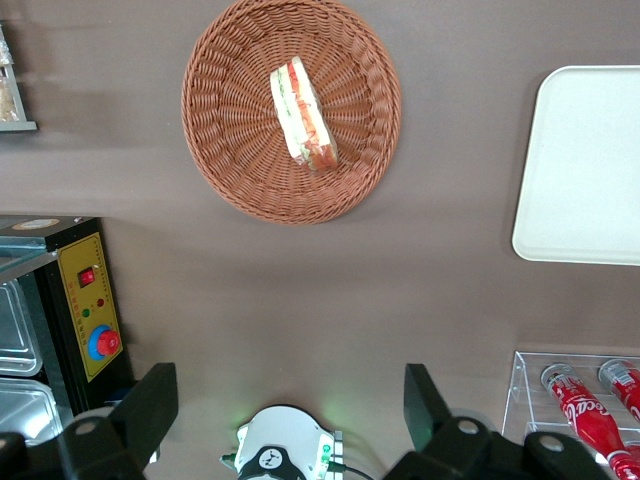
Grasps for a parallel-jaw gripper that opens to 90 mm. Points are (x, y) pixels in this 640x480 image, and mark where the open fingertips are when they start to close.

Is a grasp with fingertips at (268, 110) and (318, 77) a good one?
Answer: Yes

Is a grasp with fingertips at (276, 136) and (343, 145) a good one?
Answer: Yes

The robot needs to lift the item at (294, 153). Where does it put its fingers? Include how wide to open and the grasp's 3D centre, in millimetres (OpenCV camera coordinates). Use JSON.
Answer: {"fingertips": [[279, 140], [330, 111]], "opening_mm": 72, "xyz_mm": [-22, -145, 473]}

